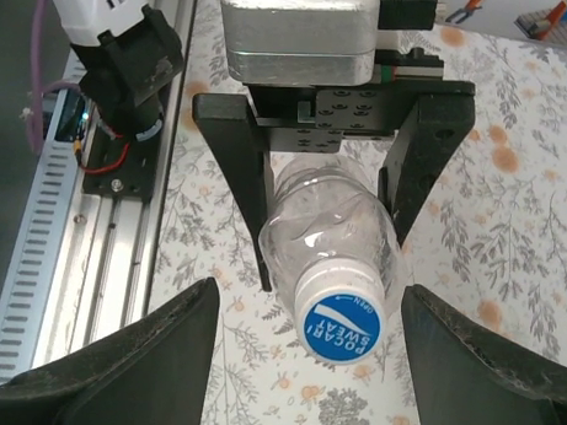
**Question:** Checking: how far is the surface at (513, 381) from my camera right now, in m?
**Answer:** 0.072 m.

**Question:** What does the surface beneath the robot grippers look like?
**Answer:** It is a pale surface with a printed pattern of leafy sprigs and orange spots.

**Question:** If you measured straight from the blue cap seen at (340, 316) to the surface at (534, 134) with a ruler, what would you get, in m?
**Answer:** 0.636 m.

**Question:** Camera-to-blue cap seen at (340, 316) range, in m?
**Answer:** 0.148 m.

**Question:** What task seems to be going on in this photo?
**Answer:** Two robot grippers seem to be handling a bottle, perhaps passing it from one to the other or opening it.

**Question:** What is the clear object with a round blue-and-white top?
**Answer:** It is a plastic drink bottle.

